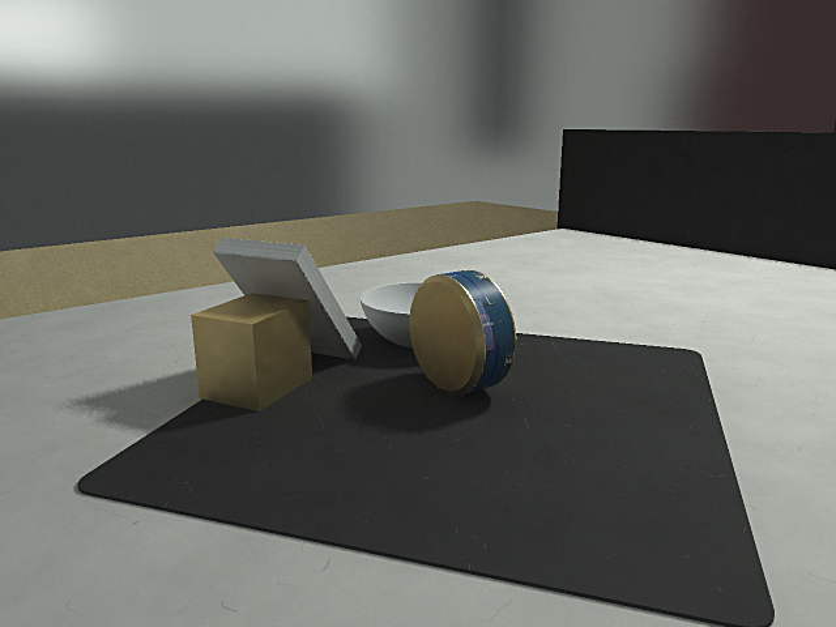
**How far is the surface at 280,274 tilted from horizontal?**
52 deg

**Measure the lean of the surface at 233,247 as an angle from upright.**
51 deg

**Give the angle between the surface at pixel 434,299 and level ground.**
90 deg

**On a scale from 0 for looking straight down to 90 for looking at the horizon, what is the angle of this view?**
74 deg

